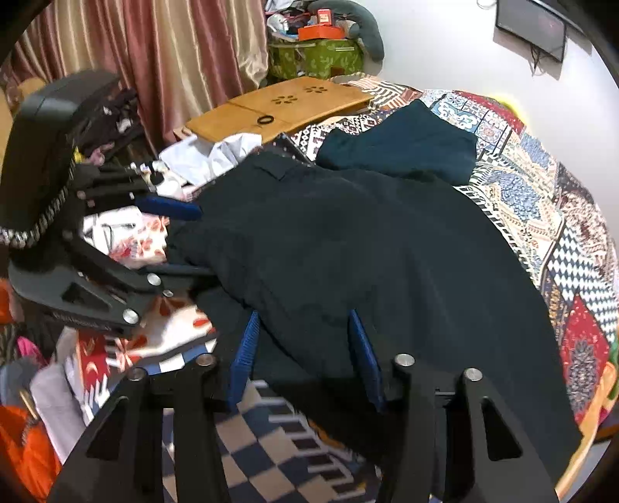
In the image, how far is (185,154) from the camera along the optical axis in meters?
0.628

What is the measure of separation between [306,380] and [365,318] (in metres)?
0.041

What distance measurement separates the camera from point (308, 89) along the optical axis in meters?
0.658

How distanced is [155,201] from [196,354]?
117 mm

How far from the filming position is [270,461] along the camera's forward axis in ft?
0.248

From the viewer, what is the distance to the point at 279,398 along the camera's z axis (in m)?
0.098

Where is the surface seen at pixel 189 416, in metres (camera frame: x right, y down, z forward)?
(-0.031, 0.044, 0.050)

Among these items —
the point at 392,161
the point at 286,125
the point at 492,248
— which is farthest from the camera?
the point at 286,125

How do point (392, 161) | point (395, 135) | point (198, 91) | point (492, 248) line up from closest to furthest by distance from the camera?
point (492, 248), point (392, 161), point (395, 135), point (198, 91)

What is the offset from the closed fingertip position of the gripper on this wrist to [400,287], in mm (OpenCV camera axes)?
(57, -19, 2)

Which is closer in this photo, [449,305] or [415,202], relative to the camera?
[449,305]

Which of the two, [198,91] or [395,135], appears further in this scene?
[198,91]

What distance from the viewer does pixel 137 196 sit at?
14.4 centimetres

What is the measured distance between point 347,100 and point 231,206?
1.889 ft

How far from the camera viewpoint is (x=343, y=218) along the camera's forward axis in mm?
169

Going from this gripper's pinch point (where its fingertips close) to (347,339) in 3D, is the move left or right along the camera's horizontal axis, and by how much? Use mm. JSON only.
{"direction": "right", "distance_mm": 22}

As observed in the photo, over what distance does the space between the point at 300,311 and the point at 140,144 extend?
1645 mm

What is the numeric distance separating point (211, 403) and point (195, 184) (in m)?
0.576

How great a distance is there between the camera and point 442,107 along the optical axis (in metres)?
0.464

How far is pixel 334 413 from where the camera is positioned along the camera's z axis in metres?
0.092

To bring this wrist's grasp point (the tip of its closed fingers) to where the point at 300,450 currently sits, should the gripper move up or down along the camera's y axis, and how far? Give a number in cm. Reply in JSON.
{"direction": "down", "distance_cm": 4.9}

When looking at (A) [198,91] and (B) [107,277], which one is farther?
(A) [198,91]

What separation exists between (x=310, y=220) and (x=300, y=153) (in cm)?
25.4

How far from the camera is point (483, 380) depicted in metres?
0.055

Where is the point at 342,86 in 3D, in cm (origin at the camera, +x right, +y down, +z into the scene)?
(14.2, -59.6, 67.3)

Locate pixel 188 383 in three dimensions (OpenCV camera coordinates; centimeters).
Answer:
(-3.6, 4.0, 6.1)

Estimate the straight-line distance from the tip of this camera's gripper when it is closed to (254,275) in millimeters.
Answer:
40
